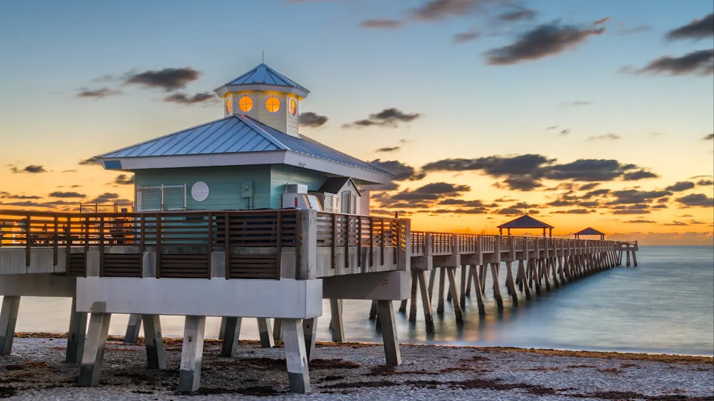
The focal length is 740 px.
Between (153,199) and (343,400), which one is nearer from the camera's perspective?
(343,400)

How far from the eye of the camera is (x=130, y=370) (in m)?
18.4

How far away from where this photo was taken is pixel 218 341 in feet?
89.9

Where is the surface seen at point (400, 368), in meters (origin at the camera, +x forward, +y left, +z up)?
(19.64, -1.15, -4.46)

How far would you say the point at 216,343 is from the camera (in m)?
26.5

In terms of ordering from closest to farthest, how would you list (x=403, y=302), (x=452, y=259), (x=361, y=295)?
1. (x=361, y=295)
2. (x=452, y=259)
3. (x=403, y=302)

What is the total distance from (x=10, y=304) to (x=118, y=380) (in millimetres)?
6518

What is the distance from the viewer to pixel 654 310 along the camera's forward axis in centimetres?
4791

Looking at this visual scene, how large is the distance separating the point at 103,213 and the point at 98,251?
2.70 feet

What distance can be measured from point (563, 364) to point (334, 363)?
696cm

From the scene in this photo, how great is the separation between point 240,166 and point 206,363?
5573mm

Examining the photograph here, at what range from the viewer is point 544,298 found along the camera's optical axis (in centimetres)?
5316

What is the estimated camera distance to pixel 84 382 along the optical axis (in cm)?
1572

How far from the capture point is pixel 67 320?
43.9m

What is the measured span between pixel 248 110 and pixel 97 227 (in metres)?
7.72

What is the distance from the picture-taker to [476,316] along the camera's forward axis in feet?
136

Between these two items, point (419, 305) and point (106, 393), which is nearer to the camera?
point (106, 393)

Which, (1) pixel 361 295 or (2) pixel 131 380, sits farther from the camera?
(1) pixel 361 295

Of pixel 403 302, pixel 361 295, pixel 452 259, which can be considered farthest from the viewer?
pixel 403 302

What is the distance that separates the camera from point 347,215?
56.4 feet

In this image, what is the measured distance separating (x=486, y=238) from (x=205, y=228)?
2441 centimetres

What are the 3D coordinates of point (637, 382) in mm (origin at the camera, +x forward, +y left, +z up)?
(18672, -7081, -4604)

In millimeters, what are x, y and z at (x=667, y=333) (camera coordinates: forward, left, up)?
(36906, -15479, -6660)
